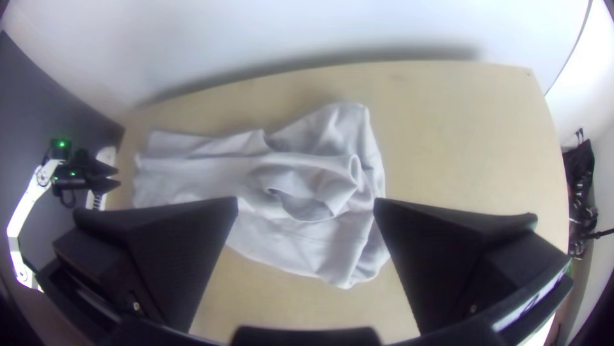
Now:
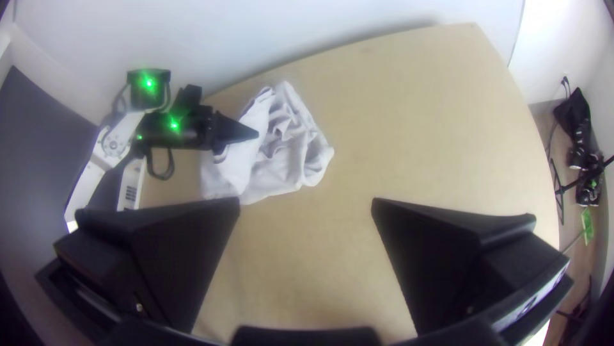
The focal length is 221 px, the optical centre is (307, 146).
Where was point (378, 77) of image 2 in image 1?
[411, 124]
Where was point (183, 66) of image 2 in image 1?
[161, 51]
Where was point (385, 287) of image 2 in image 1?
out of view
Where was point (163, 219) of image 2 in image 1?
on the gripper
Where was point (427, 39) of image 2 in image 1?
[479, 79]
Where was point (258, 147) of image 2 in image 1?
hidden
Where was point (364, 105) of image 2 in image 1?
[387, 164]
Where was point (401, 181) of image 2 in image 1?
hidden
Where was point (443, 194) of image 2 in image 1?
hidden
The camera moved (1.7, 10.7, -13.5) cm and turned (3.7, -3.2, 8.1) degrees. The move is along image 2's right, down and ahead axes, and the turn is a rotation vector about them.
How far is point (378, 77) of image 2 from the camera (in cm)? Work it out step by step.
Match in image 1: (411, 124)
Lens distortion: too large to triangulate
Depth by eye ≈ 42.5 cm
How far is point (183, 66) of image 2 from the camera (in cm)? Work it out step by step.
Match in image 1: (161, 51)
Lens distortion: too large to triangulate
Depth by eye ≈ 68.6 cm
